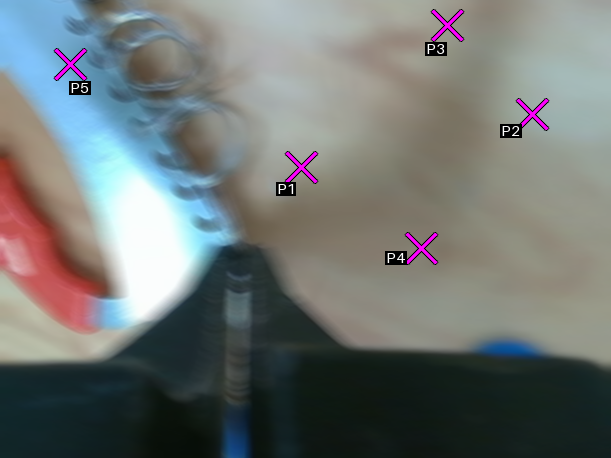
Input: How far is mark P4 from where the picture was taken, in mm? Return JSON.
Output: {"result_mm": 149}
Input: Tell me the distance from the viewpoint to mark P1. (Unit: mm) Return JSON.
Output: {"result_mm": 148}
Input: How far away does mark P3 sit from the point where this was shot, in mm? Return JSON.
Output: {"result_mm": 125}
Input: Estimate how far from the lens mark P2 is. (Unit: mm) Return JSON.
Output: {"result_mm": 129}
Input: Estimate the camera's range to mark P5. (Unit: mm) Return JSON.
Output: {"result_mm": 147}
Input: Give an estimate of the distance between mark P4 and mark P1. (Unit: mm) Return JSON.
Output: {"result_mm": 37}
